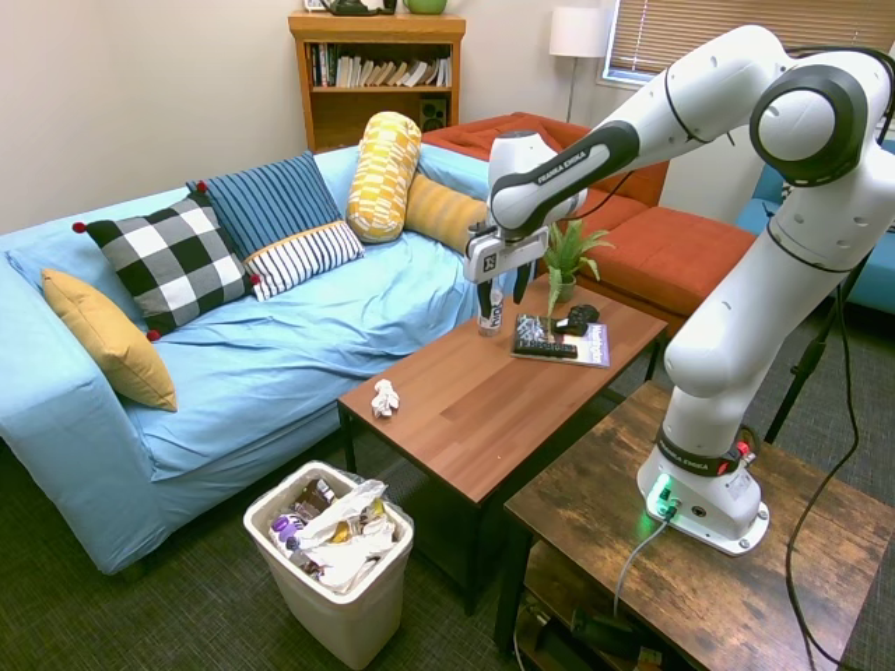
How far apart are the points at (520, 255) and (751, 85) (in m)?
0.50
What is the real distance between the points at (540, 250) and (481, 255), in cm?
16.7
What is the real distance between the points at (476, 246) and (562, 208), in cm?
17.4
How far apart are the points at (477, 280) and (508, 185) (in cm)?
21.8
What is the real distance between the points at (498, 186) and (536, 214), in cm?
7.7
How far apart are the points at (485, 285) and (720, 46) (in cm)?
53.4
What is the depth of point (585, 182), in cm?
77.2
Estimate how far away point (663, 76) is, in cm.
70.7
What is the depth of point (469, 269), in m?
1.01
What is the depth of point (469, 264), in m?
1.01
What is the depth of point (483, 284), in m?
1.06
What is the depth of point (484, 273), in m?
1.02
